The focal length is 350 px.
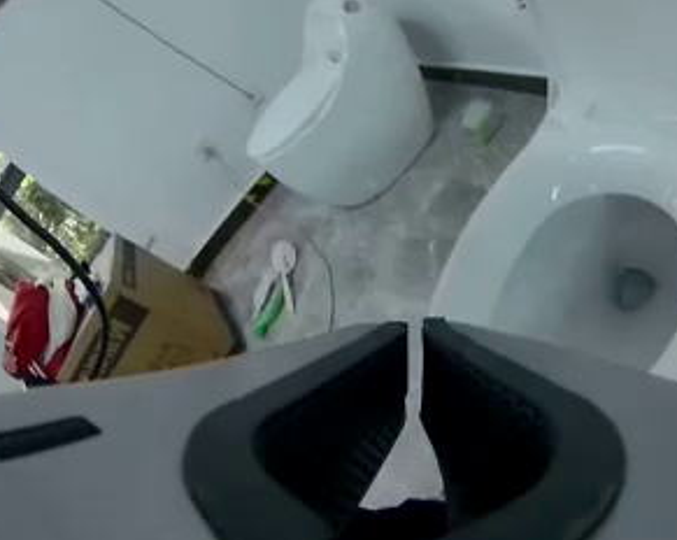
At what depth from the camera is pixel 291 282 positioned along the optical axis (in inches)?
53.57

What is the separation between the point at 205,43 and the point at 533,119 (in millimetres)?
1400

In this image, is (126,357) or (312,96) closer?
(312,96)

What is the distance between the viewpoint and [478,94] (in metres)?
1.124

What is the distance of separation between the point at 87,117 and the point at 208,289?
0.917 m

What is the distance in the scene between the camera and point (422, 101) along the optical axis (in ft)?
3.487

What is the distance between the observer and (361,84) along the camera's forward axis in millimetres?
903

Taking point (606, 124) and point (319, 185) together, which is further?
point (319, 185)

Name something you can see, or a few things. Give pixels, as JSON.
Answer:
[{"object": "bowl", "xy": [485, 252]}]

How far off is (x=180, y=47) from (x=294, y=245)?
0.990m

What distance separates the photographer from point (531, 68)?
83.9 cm

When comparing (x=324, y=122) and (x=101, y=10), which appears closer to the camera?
(x=324, y=122)

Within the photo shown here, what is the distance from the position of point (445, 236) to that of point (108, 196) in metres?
1.499

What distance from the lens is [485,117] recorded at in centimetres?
98.1

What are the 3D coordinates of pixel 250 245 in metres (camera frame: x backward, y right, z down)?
(-1.692, -0.414, -0.104)

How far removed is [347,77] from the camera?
34.58 inches

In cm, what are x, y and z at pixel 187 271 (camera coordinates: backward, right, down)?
(-185.6, -77.6, 3.1)

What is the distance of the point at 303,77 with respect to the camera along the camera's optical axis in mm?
1062
